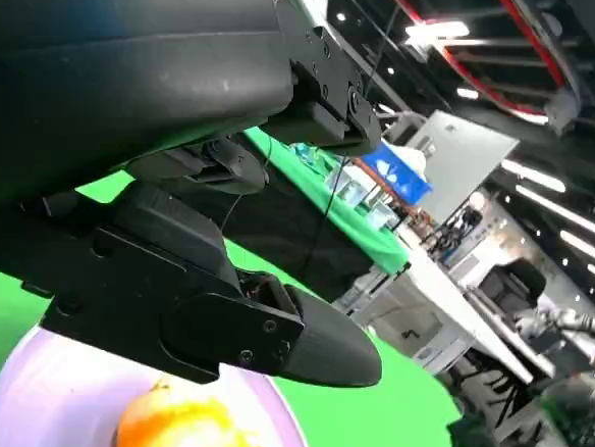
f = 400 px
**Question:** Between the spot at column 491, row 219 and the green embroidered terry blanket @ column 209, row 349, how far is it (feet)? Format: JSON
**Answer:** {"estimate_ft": null}

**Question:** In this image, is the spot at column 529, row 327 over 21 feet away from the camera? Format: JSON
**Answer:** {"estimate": false}

